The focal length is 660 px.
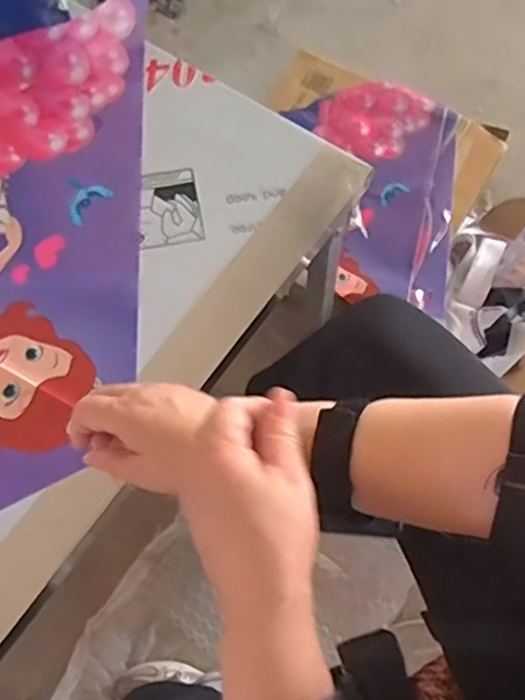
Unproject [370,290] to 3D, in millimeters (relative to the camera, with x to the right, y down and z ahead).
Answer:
(162, -85, 1006)

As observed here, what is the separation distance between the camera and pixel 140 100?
76.9 centimetres

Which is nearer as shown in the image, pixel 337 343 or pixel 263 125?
pixel 337 343

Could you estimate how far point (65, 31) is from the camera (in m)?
0.759

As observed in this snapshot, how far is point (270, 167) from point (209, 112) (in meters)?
0.100

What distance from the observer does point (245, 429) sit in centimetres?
35.0

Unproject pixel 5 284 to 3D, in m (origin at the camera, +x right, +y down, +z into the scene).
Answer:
(-0.258, -0.064, 0.674)

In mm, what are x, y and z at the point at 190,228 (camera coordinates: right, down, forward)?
(-74, -122, 697)

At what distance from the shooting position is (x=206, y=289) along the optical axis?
0.666m

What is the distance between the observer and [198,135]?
74.5 centimetres

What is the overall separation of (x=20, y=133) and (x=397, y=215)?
1.860ft

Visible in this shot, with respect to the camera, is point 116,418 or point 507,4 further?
point 507,4

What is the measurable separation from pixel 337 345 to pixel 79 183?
1.089 feet

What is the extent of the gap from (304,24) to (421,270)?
2.043 feet

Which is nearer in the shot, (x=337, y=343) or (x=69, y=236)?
(x=337, y=343)

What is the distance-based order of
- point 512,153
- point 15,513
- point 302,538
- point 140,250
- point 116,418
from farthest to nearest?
point 512,153
point 140,250
point 15,513
point 116,418
point 302,538

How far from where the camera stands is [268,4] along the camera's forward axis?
1.411 meters

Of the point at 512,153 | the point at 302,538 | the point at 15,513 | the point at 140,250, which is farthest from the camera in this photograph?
the point at 512,153

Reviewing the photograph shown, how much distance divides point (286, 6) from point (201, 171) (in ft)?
2.738

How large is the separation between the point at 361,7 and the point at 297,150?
0.816m

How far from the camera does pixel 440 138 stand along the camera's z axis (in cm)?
110.2

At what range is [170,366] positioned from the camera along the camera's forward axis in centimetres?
63.7

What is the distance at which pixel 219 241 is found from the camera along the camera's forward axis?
691mm
